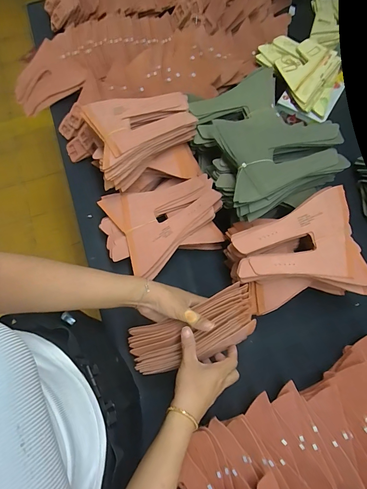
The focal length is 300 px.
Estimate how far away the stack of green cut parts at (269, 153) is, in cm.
55.9
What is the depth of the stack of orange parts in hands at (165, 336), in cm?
49.3
